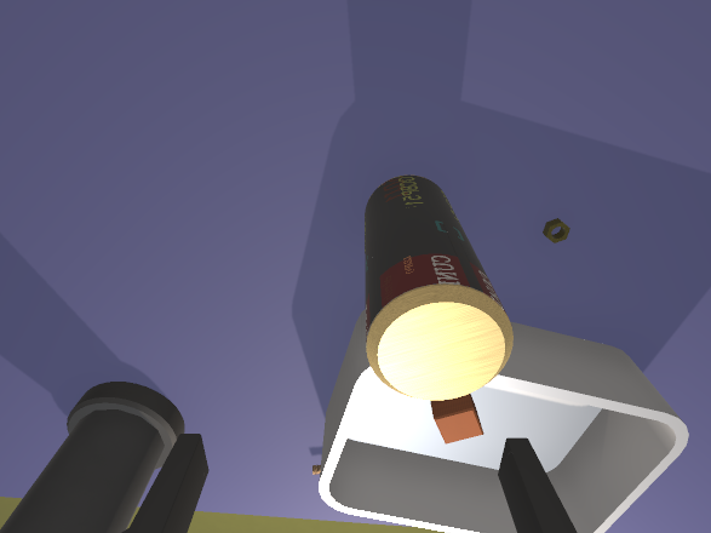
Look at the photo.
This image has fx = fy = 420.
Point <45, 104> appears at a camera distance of 24.0 cm.
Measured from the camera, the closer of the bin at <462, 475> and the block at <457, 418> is the block.
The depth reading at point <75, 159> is 25.5 cm.
